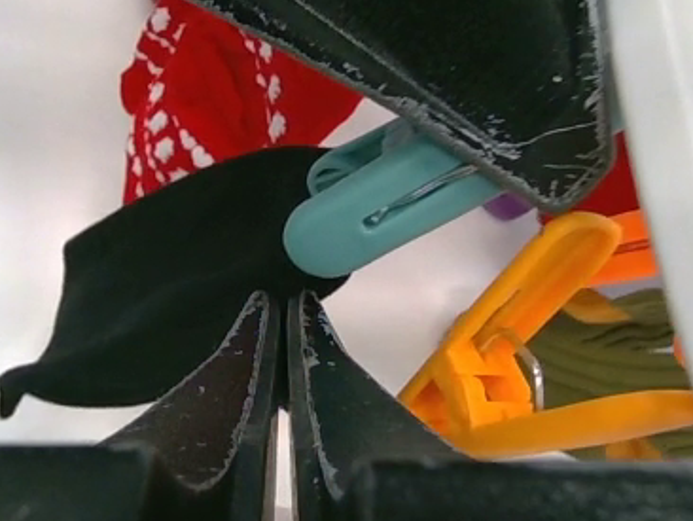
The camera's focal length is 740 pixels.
<question>Pick the nearer of the teal clip @ x=362, y=211 and the surface at x=116, y=196.</question>
<answer>The teal clip @ x=362, y=211.</answer>
<question>What's the camera depth reading for the surface at x=213, y=459?</question>
<answer>Around 73 mm.</answer>
